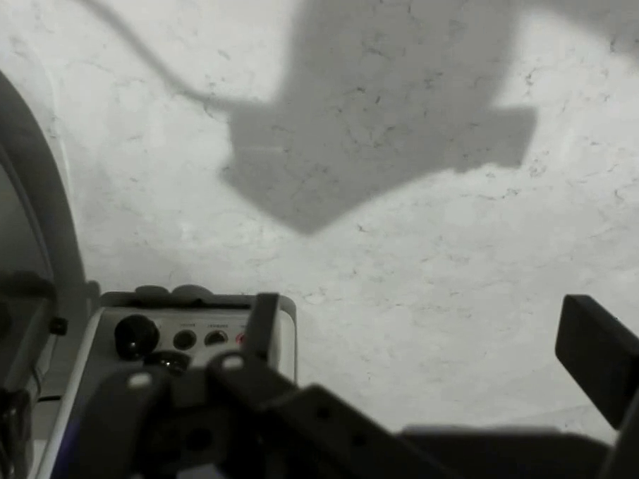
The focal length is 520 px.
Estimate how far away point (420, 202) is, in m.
0.33
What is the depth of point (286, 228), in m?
0.35
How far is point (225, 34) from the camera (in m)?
0.24
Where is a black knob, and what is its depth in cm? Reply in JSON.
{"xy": [136, 332], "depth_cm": 35.5}
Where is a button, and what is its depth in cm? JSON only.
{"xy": [183, 341], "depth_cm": 36.7}
